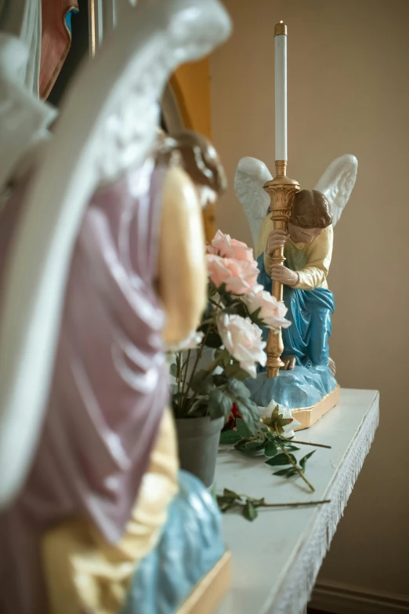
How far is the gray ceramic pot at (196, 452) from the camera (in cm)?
67.6
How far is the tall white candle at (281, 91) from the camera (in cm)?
107.7
